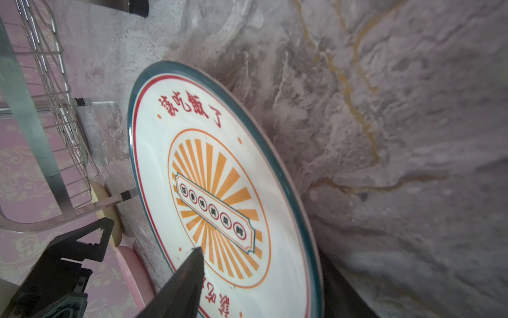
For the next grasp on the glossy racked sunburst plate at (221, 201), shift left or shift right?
left

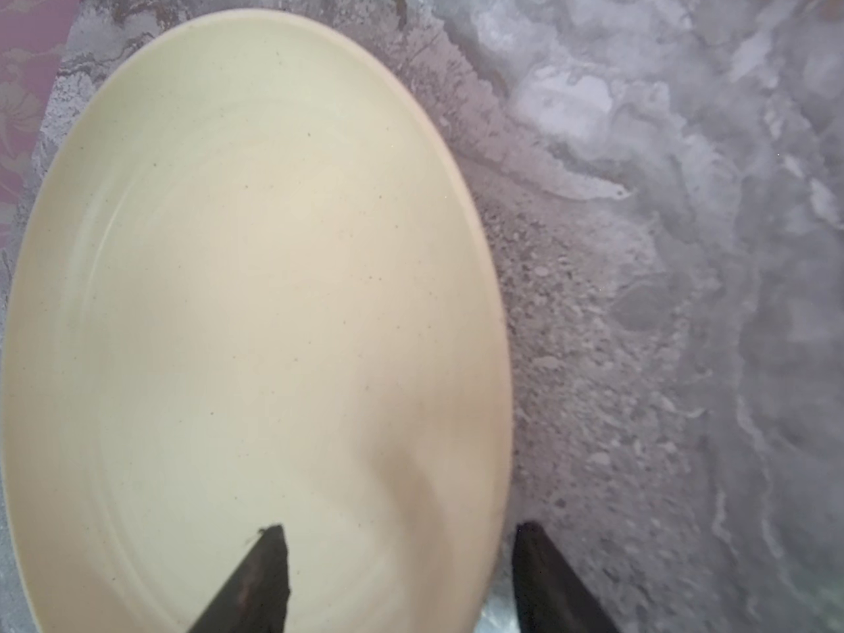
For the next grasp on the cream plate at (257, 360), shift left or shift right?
left

